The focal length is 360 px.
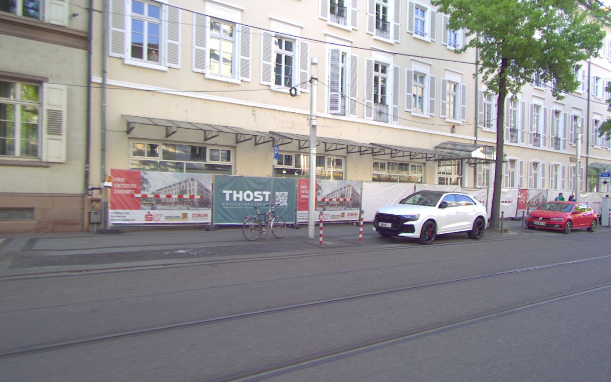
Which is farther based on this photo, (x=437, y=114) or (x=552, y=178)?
(x=552, y=178)

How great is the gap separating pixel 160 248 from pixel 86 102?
5.83 meters

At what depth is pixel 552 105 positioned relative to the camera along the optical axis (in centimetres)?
2822

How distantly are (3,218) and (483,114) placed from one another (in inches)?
982

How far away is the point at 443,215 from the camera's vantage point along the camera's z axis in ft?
41.5

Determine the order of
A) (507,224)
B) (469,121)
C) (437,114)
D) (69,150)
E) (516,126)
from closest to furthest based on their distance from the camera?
(69,150) → (507,224) → (437,114) → (469,121) → (516,126)

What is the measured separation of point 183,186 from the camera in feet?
41.7

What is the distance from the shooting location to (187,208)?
12.8m

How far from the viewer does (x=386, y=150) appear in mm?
18824

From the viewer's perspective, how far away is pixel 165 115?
1283 cm

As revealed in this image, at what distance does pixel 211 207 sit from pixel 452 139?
49.0 feet

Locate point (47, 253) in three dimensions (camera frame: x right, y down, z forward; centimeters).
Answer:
(-570, 132, 772)

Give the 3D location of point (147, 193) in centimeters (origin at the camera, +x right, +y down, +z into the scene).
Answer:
(-537, 8, 1208)

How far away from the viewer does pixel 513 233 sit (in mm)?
15043

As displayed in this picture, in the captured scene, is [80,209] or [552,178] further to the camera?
[552,178]

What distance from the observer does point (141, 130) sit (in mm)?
12386

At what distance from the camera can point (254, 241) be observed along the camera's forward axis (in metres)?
10.7

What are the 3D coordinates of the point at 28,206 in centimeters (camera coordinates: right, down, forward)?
(-848, 45, 1069)

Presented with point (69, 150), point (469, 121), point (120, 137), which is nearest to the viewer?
point (69, 150)

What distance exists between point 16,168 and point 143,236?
4.29 meters

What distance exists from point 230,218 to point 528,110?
23.4 meters

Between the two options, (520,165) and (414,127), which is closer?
(414,127)

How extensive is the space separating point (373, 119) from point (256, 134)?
6552mm
